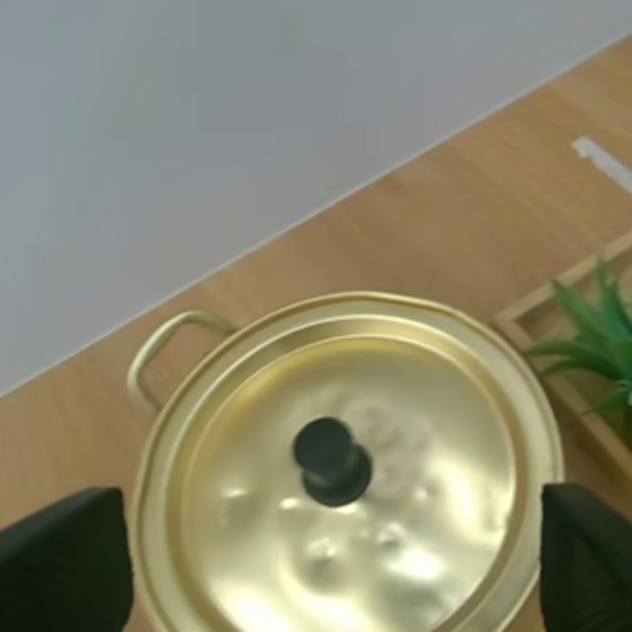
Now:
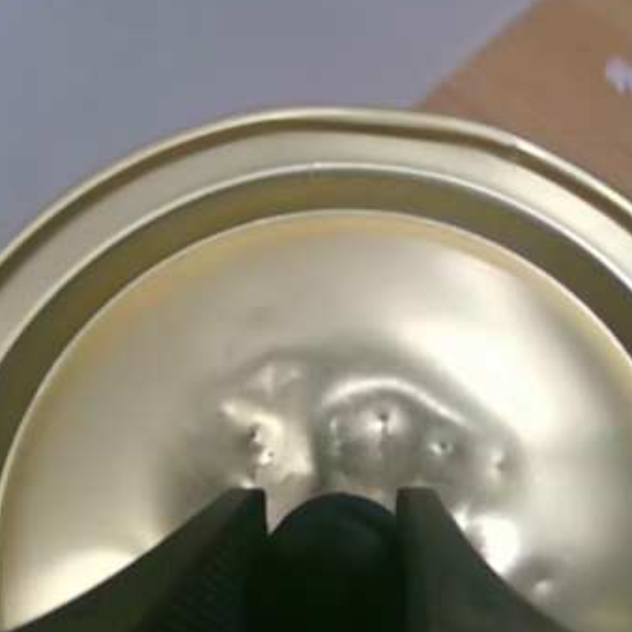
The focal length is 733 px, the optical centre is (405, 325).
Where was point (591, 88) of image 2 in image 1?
[559, 154]
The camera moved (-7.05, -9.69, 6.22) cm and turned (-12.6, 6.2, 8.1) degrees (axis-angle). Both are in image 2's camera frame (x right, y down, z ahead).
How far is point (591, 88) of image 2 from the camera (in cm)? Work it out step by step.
In image 1: (559, 154)
Lens distortion: small
With the camera's turn undone = (559, 154) rotated by (12.6, -6.2, -8.1) degrees = (448, -40)
Disparity in x = 448 − 591 = -143 px
Pixels from centre = 448 − 405 = 43 px
Depth = (focal length × move right − pixels from centre × move ahead) / disparity = (733 × (-7.05) − 43 × 6.22) / (-143) = (-5167.65 − 267.46) / (-143) = -5435.11 / (-143) = 38.0 cm
